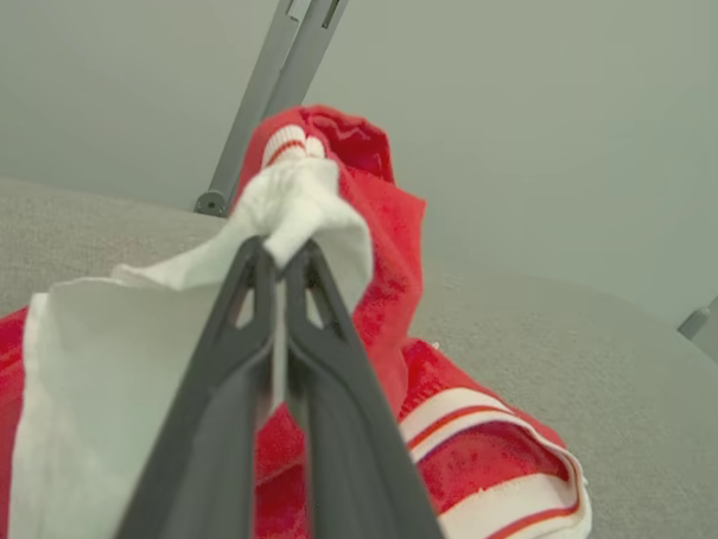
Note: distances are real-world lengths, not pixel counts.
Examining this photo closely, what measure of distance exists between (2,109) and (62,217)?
1.111 feet

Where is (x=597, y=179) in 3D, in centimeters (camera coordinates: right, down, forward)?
(37.2, -14.4, 98.8)

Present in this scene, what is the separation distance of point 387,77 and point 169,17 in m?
0.280

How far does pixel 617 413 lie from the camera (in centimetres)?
45.1

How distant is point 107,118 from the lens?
23.56 inches

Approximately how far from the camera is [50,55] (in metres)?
0.534

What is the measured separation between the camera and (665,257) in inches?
46.99

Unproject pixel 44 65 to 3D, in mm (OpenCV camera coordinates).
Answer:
(-319, -209, 536)

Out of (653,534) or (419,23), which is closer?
(653,534)

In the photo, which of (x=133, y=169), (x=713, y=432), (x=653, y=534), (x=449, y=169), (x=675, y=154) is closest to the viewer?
(x=653, y=534)

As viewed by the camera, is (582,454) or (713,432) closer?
(582,454)

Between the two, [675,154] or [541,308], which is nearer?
[541,308]

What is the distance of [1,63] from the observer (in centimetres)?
51.7

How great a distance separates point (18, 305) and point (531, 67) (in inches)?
28.89

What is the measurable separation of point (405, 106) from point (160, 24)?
329mm

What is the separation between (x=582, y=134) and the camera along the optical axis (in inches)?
35.98

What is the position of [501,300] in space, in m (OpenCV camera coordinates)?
(0.119, 0.026, 0.530)

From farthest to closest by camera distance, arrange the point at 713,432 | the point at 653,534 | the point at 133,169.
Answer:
the point at 133,169 > the point at 713,432 > the point at 653,534

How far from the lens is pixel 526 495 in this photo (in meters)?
0.244

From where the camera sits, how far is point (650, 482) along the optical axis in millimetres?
393

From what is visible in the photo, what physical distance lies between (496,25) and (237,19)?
0.331 m

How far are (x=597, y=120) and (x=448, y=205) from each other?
25.0cm

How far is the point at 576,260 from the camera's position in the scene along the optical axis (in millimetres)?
1097
